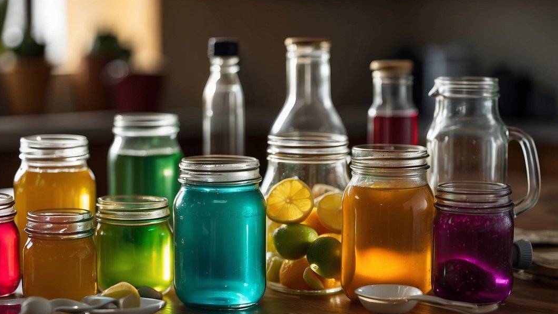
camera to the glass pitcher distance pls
approximately 1.38 metres
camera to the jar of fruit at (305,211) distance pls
approximately 1.30 metres
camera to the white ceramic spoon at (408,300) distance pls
approximately 1.21 metres
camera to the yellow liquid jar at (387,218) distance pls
approximately 1.23 metres
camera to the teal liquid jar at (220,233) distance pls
approximately 1.23 metres
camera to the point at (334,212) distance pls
approximately 1.31 metres
